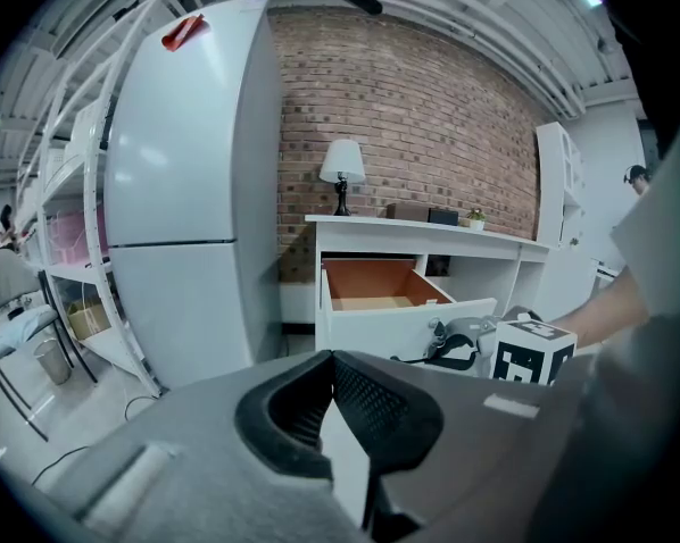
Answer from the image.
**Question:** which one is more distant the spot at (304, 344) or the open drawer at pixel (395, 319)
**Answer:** The spot at (304, 344).

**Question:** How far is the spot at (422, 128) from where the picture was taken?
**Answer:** Around 86 cm.

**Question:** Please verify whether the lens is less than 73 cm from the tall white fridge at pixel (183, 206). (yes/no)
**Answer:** Yes.

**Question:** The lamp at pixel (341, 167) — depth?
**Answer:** Around 68 cm.

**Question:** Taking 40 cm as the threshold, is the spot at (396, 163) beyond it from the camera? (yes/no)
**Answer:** Yes.

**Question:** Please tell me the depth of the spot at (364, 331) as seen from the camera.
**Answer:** Around 23 cm.

